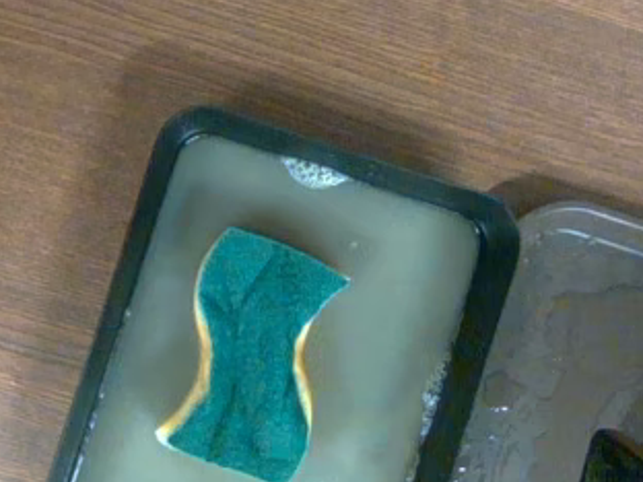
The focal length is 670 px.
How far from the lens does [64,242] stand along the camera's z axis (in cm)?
35.3

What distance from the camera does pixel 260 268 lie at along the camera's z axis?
33.4cm

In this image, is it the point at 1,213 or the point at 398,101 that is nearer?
the point at 1,213

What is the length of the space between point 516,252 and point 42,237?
0.25 m

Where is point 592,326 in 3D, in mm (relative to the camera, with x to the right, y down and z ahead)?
(150, 48, 388)

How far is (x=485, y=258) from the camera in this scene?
0.38m

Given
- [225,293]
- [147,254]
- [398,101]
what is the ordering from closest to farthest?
[225,293] → [147,254] → [398,101]

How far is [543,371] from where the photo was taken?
382 mm

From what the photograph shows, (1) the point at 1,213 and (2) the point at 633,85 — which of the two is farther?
(2) the point at 633,85

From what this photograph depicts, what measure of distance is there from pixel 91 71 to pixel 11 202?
0.09 metres

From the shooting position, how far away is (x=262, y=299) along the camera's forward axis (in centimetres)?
33.3

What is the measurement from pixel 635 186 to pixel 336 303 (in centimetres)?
18.5

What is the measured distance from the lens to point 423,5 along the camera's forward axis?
38.9 centimetres

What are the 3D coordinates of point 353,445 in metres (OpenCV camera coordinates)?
(0.016, 0.110, 0.364)

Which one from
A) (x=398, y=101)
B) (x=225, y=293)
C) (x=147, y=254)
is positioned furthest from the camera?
(x=398, y=101)

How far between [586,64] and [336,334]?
21.2 cm

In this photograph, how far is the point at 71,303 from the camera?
0.35 meters

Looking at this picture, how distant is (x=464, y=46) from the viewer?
15.36 inches

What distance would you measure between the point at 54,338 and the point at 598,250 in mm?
305

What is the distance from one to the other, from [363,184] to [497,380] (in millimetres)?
130

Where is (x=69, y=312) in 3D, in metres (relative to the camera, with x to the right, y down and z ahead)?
(-0.137, 0.039, 0.351)

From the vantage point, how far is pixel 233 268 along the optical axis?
0.33m

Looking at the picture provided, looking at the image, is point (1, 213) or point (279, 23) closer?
point (1, 213)
